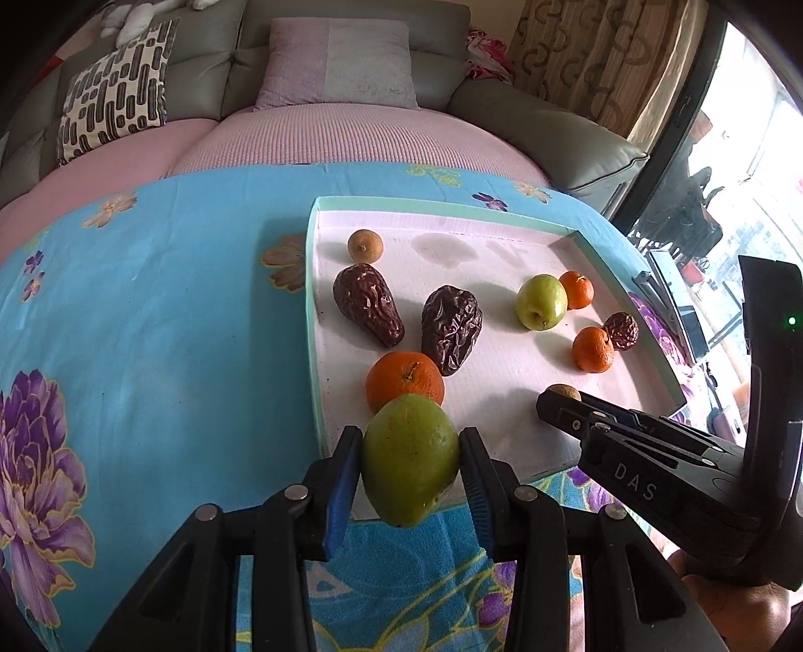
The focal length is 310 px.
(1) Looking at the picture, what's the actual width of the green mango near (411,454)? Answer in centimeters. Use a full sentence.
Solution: In reality, the green mango near (411,454) is 3.4 centimeters wide.
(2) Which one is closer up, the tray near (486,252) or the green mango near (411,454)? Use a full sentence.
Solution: Of the green mango near (411,454) and the tray near (486,252), the one nearer the lens is the green mango.
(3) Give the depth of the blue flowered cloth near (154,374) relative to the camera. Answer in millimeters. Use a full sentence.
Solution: Along the camera's viewing axis, the blue flowered cloth near (154,374) is 136 millimeters out.
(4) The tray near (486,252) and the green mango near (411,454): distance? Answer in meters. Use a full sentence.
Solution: The distance of the tray near (486,252) from the green mango near (411,454) is about 0.221 meters.
